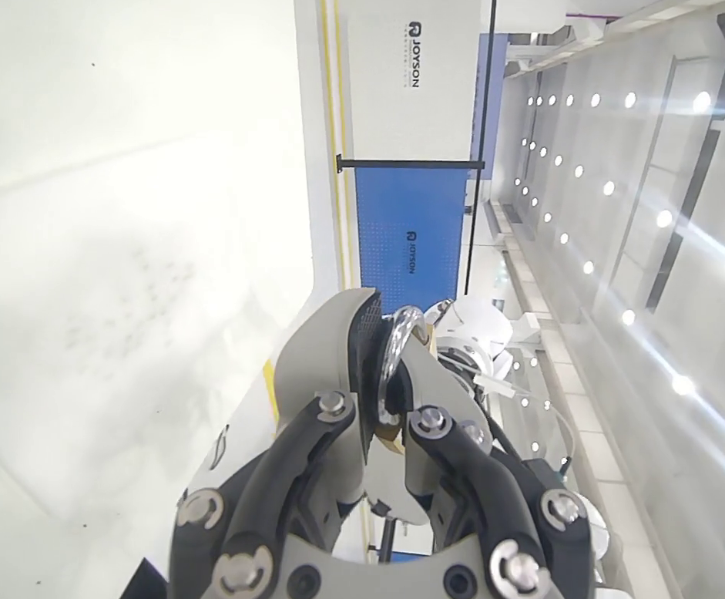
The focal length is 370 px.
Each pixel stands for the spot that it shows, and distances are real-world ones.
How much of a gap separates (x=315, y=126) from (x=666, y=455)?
9.12 metres

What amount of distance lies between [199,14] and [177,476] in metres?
0.45

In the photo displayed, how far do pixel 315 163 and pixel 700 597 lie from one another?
10.00 meters

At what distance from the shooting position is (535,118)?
1128.3cm

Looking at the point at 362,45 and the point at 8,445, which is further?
the point at 362,45

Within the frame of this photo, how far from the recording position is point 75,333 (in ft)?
0.84

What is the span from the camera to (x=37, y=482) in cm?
23.3

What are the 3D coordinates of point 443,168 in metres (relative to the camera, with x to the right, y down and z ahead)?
(0.697, -1.124, 3.209)

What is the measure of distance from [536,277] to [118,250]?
492.37 inches

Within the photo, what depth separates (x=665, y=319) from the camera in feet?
23.82

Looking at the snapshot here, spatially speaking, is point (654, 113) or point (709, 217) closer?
point (709, 217)

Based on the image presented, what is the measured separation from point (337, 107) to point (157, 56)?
125.17 inches

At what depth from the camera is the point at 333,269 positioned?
352.3 centimetres

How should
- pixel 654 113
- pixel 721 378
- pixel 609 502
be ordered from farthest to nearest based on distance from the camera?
pixel 654 113, pixel 609 502, pixel 721 378

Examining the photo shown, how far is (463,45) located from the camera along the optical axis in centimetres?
276.6

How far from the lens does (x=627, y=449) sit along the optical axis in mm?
7801

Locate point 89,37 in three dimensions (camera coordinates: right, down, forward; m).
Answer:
(-0.180, -0.173, 0.254)

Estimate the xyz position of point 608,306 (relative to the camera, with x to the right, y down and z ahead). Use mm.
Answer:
(6209, 149, 8781)

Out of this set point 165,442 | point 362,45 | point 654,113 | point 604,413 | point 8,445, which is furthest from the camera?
point 604,413

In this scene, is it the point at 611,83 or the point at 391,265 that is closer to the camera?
the point at 391,265

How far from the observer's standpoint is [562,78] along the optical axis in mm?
10608

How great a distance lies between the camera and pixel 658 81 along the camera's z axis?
755.4cm

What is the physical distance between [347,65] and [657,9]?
7.90 metres
